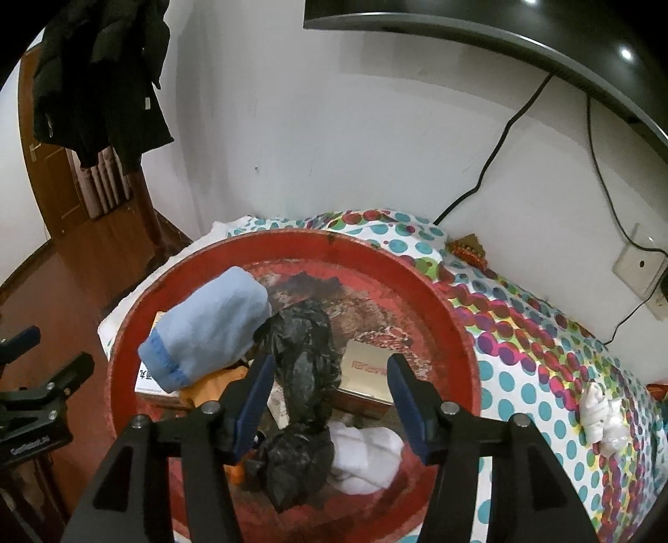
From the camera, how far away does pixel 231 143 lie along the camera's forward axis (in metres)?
0.584

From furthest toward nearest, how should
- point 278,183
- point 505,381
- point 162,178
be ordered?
point 162,178
point 278,183
point 505,381

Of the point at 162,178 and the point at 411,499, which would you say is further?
the point at 162,178

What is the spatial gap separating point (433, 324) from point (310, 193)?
0.387 metres

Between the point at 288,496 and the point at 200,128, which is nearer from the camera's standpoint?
the point at 288,496

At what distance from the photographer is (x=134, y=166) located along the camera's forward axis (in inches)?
18.75

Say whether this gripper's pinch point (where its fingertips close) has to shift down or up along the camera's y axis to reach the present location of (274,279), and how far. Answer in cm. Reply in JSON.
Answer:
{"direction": "up", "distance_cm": 4.7}

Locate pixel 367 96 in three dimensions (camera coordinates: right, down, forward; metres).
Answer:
(0.060, -0.305, 0.320)

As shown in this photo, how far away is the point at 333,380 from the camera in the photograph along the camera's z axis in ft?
0.498

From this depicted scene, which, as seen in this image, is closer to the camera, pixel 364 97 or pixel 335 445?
pixel 335 445

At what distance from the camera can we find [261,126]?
1.603 ft

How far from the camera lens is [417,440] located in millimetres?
69

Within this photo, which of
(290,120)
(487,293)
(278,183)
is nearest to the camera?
(487,293)

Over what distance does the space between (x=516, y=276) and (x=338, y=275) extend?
28.5 cm

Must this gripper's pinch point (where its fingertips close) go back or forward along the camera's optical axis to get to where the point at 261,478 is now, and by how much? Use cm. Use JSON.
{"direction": "back", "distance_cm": 2.1}

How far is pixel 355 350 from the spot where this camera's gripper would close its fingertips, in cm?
6.2

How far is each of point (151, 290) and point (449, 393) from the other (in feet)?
1.009

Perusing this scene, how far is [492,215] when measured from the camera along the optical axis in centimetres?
30.8

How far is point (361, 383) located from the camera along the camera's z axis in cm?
16.9

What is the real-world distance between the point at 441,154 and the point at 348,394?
1.111ft

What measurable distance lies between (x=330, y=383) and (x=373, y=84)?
16.14 inches

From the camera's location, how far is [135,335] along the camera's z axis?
0.197m

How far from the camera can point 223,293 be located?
0.159 meters

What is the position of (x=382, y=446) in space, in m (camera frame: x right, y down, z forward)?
(0.033, 0.098, 0.136)

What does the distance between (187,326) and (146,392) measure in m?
0.085

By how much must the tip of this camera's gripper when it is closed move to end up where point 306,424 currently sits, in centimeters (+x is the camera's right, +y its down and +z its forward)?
(-1.4, 4.0, 0.1)

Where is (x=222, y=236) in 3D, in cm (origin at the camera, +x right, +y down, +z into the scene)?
(-26.8, -13.1, 59.7)
